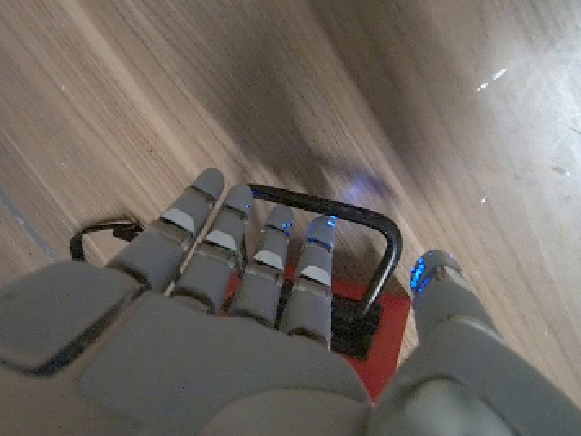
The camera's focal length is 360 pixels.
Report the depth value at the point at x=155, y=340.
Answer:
~0.065 meters
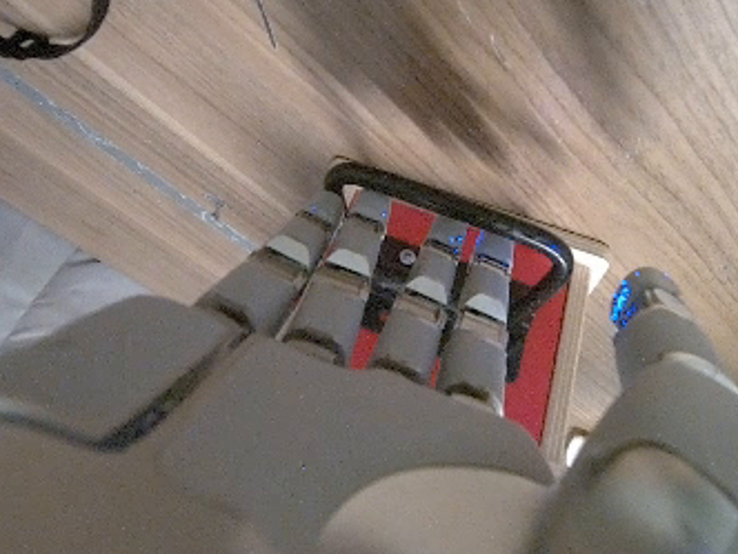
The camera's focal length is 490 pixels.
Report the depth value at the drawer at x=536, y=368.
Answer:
~0.205 meters
